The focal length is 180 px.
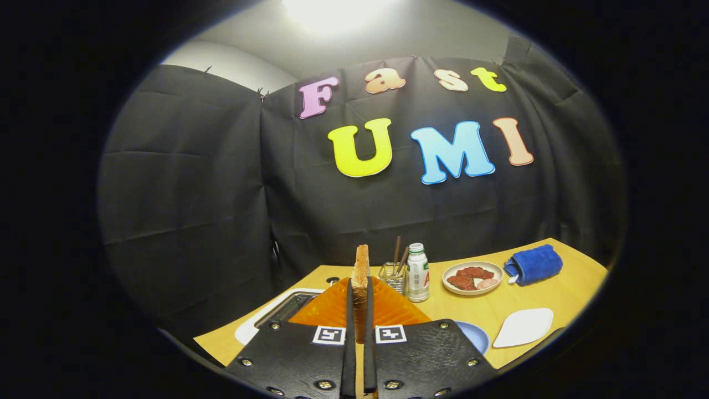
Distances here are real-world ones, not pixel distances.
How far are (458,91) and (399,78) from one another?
0.34 m

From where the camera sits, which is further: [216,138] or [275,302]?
[216,138]

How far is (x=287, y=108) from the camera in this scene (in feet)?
3.04

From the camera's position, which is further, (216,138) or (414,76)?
(414,76)

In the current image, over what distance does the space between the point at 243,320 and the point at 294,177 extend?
801 millimetres

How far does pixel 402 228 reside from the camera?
79.3cm

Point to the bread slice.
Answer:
(361,271)

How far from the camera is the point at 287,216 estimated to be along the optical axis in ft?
3.10

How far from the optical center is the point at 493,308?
0.29 meters

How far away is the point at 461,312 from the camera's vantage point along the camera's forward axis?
0.33 metres

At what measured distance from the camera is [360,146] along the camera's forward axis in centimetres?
83.7

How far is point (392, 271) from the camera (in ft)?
1.73

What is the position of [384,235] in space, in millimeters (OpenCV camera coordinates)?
(112, 149, 813)

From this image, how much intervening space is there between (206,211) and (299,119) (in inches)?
30.31

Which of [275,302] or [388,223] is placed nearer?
[275,302]

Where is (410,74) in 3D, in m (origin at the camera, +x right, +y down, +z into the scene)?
(0.283, -0.857, 0.726)

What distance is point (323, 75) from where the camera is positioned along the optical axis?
86.7 cm

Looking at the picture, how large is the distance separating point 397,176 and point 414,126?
298 millimetres
